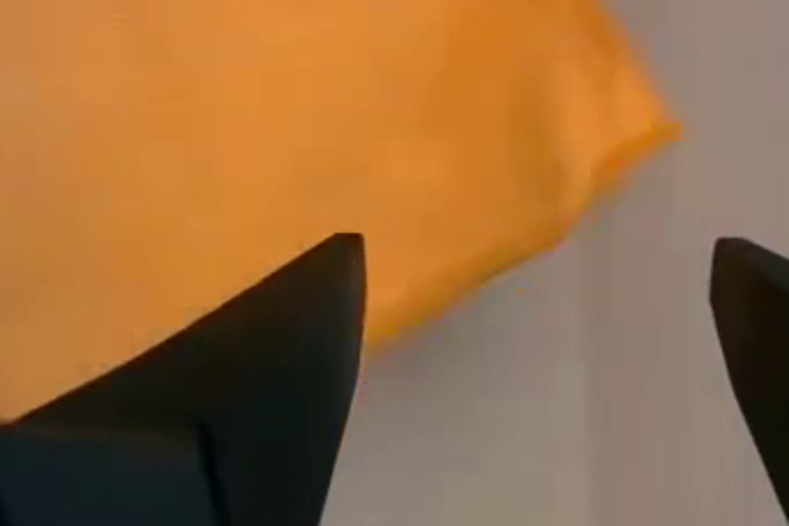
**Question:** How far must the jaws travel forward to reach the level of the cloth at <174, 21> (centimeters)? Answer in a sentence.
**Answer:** In the gripper's forward direction, the gap from the tips to the cloth at <174, 21> measures 5.5 centimeters.

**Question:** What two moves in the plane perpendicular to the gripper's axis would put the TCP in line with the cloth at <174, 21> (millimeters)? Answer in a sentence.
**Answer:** In the gripper's own frame, pointing the fingers straight at the cloth at <174, 21> calls for a shift of 72 millimeters to the left and 27 millimeters up.

